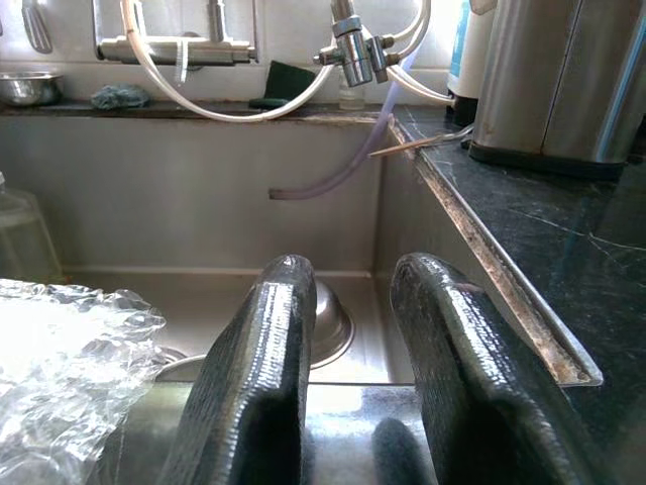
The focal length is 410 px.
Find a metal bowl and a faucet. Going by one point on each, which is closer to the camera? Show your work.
Metal bowl: at (21, 88), depth: about 49.1 cm
Faucet: at (361, 56), depth: about 34.6 cm
Comparison: 34.6 < 49.1
Answer: faucet
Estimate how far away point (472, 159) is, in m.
0.328
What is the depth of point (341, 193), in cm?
53.6
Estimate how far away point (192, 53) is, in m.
0.469
